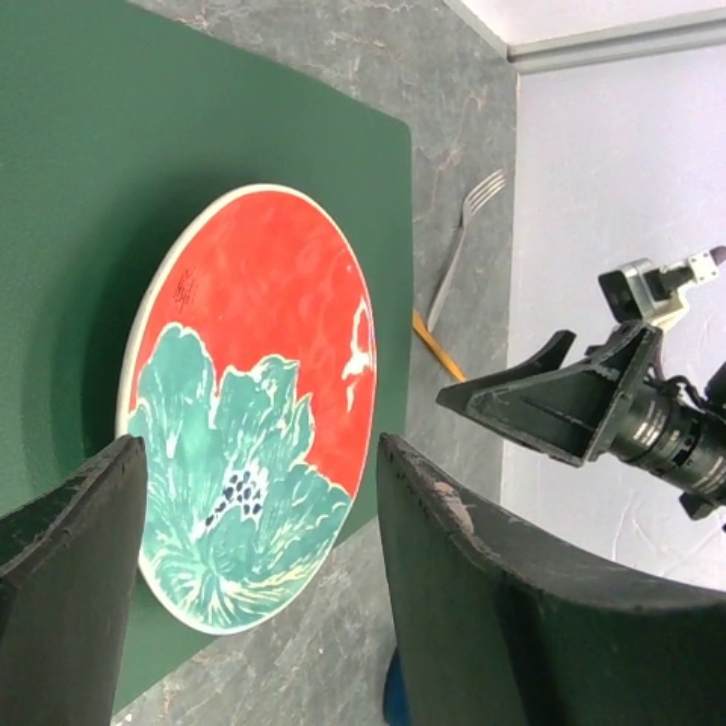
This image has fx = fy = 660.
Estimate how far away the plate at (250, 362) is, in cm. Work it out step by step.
Real size ≈ 20.8 cm
Opposite edges: (218, 634), (271, 185)
Apparent size = √((271 - 218)² + (634 - 185)²) = 452 px
Depth = focal length × real size / apparent size = 660 × 20.8 / 452 = 30.4 cm
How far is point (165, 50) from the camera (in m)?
0.279
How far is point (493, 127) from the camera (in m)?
0.682
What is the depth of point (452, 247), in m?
0.604
